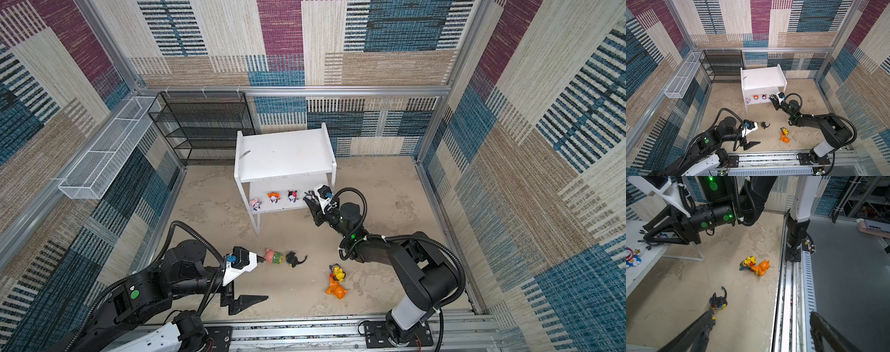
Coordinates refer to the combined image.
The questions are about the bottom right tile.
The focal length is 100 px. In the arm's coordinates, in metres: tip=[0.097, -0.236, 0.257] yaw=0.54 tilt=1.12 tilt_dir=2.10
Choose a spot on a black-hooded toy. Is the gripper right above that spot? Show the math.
Black-hooded toy: at (717, 302)
Where the gripper would land: (760, 334)
Error right in the image ≈ -0.122 m
Error up in the image ≈ 0.069 m
Image right, in the arm's axes = (cos(yaw), sin(yaw)) = (cos(0.54), sin(0.54)) = (0.858, 0.514)
Image up, in the arm's axes = (-sin(yaw), cos(yaw)) = (-0.514, 0.858)
Move = error right × image right + error up × image up = -0.122 × (0.858, 0.514) + 0.069 × (-0.514, 0.858) = (-0.140, -0.004) m
Target = tip + move = (0.097, -0.236) + (-0.140, -0.004) = (-0.043, -0.240) m
Distance to move = √((-0.140)² + (-0.004)²) = 0.140 m
Lined up (within 0.02 m)? 0.140 ≥ 0.02, so no
